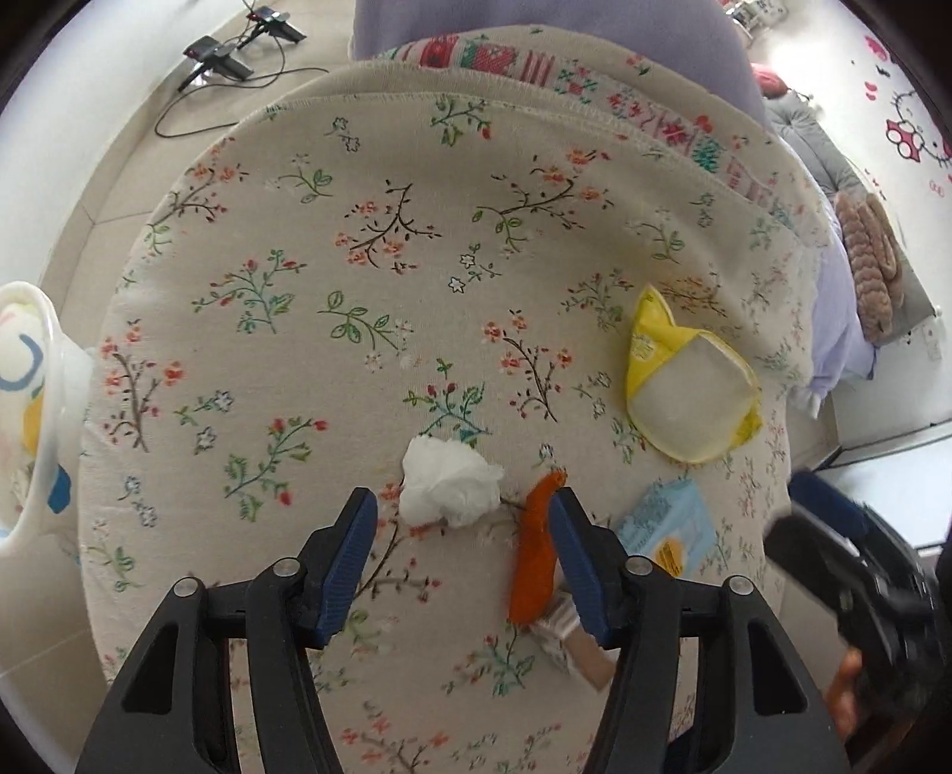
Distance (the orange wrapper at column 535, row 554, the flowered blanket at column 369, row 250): 17.4 cm.
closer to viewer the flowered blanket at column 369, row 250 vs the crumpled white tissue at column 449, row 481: The crumpled white tissue.
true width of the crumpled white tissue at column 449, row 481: 4.2 cm.
